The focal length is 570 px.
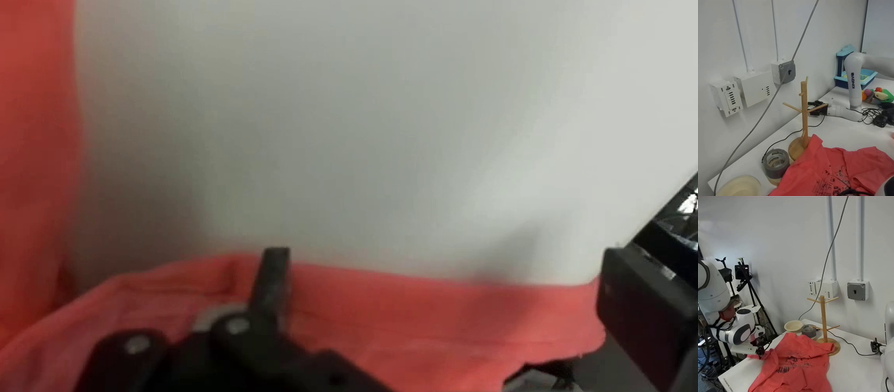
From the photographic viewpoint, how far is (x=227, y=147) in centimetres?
15.3

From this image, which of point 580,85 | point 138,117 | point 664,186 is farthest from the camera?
point 664,186

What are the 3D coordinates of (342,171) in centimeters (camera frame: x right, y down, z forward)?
(-0.2, -0.7, 16.3)

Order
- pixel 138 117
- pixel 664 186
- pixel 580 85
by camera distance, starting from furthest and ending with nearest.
pixel 664 186 → pixel 580 85 → pixel 138 117

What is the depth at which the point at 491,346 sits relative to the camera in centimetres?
18.8

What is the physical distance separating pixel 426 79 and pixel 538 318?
9.1cm

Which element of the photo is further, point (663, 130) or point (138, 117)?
point (663, 130)

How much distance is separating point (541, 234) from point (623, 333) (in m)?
0.046

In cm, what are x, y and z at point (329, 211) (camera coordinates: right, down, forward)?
(-0.6, 0.5, 16.8)

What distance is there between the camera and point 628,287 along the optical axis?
145 mm

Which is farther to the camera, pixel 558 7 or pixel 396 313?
pixel 396 313

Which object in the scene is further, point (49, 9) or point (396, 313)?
point (396, 313)

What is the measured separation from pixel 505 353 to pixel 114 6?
15.3 centimetres

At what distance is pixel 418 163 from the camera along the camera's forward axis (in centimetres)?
16.7

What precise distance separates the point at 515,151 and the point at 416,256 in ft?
0.146

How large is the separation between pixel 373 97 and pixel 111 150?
0.070 meters

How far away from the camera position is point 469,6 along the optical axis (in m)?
0.146

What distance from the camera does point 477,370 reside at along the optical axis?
18.7 cm

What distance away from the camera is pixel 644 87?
6.63 inches

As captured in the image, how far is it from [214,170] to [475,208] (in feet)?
0.263

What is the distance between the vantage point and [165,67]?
0.455 feet

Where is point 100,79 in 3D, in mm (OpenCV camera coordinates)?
(-60, -28, 136)

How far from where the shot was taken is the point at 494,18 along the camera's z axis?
0.489 ft
